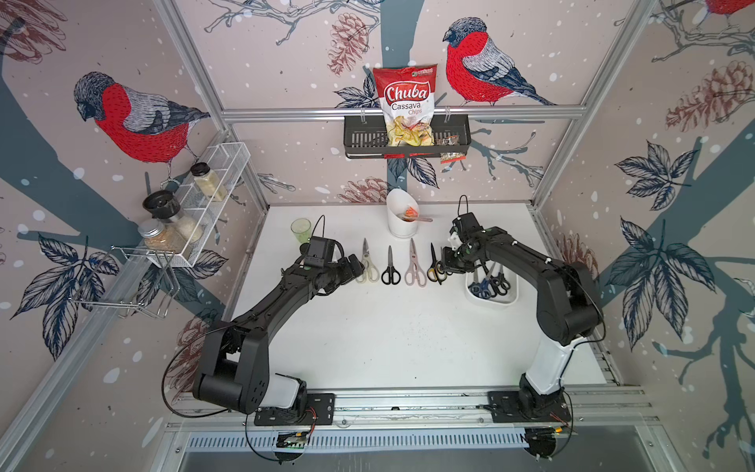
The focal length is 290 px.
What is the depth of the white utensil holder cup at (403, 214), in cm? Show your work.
Edge pixels: (403, 189), (403, 239)
True size ≈ 19.2 cm
Size in pixels = 239 - 189 = 50 px
Depth = focal length · true size / size in pixels = 290 · 19.2 / 50 = 111.4 cm
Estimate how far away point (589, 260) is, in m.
0.967
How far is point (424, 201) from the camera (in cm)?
126.7
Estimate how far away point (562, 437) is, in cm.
69.9
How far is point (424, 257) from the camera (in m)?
1.056
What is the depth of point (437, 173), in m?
1.195
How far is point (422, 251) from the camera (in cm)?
107.1
